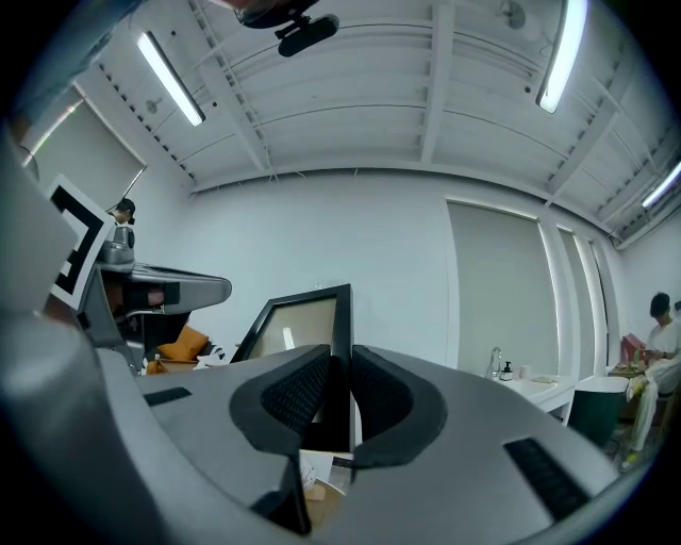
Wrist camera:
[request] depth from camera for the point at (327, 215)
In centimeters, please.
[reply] The camera is 152.4 centimeters from the point at (327, 215).
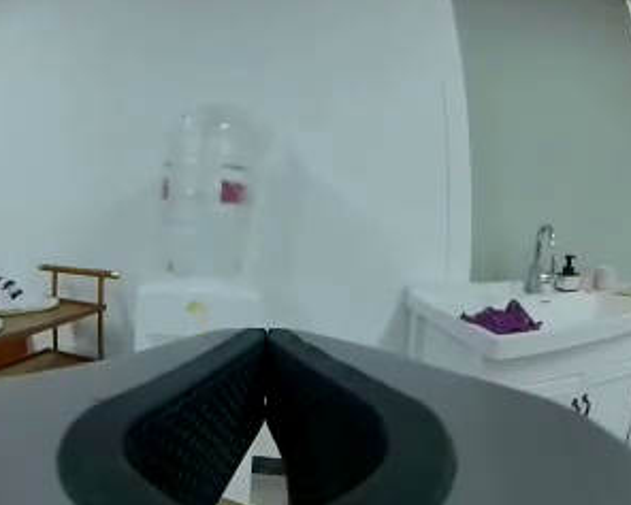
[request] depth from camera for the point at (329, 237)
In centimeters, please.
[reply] The camera is 115.0 centimeters from the point at (329, 237).
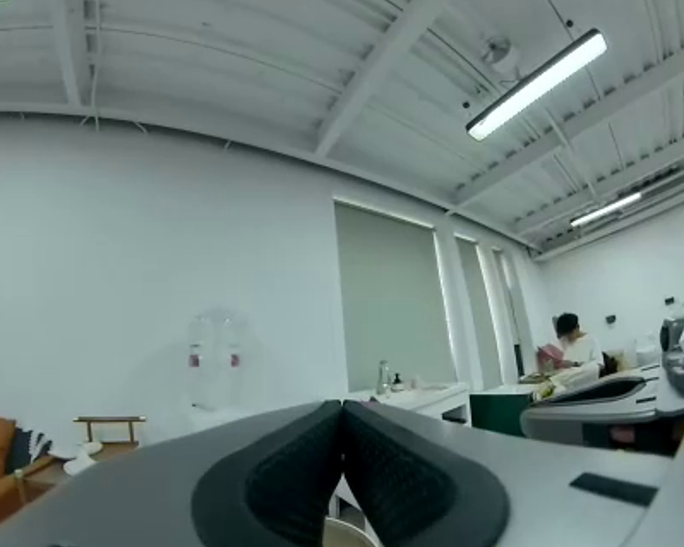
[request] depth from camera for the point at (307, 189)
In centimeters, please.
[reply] The camera is 213.1 centimeters from the point at (307, 189).
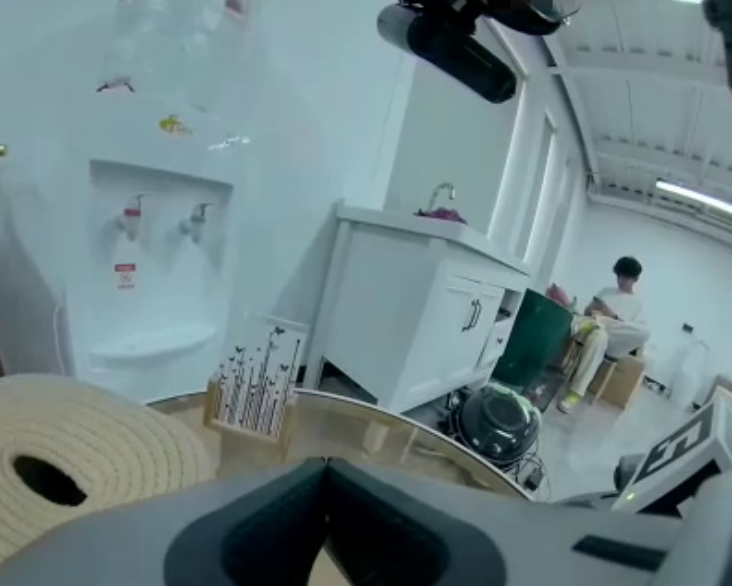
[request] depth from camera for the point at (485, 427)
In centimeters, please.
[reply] The camera is 92.9 centimeters from the point at (485, 427).
